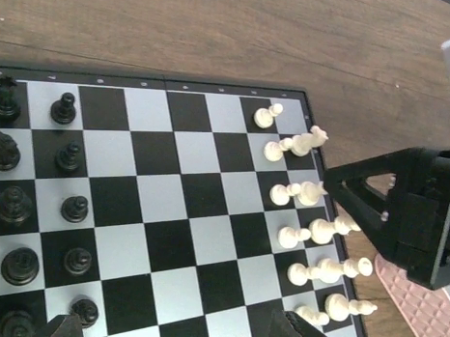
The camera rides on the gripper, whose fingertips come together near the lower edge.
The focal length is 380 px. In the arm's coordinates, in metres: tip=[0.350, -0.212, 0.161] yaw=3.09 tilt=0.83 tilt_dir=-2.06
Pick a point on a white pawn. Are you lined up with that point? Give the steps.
White pawn: at (290, 237)
Going straight down, the gripper lands at: (78, 325)
Error right in the image: about 0.149 m
Error up in the image: about 0.059 m
Image right, in the arm's axes = (cos(yaw), sin(yaw)) = (cos(3.09), sin(3.09)) = (-0.999, 0.052)
Image up, in the arm's axes = (-sin(yaw), cos(yaw)) = (-0.052, -0.999)
Move = error right * image right + error up * image up = 0.149 * (-0.999, 0.052) + 0.059 * (-0.052, -0.999) = (-0.152, -0.051) m
New position = tip + move = (0.350, -0.212) + (-0.152, -0.051) = (0.198, -0.263) m
Distance to move = sqrt((-0.152)^2 + (-0.051)^2) = 0.160 m
Lined up (within 0.02 m)? 0.160 >= 0.02, so no
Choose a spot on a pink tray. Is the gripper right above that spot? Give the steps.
Pink tray: at (444, 334)
Going straight down, the gripper lands at: (78, 325)
Error right in the image: about 0.303 m
Error up in the image: about -0.014 m
Image right, in the arm's axes = (cos(yaw), sin(yaw)) = (cos(3.09), sin(3.09)) = (-0.999, 0.052)
Image up, in the arm's axes = (-sin(yaw), cos(yaw)) = (-0.052, -0.999)
Move = error right * image right + error up * image up = 0.303 * (-0.999, 0.052) + (-0.014) * (-0.052, -0.999) = (-0.302, 0.030) m
New position = tip + move = (0.350, -0.212) + (-0.302, 0.030) = (0.048, -0.182) m
Distance to move = sqrt((-0.302)^2 + 0.030^2) = 0.303 m
Lined up (within 0.02 m)? 0.303 >= 0.02, so no
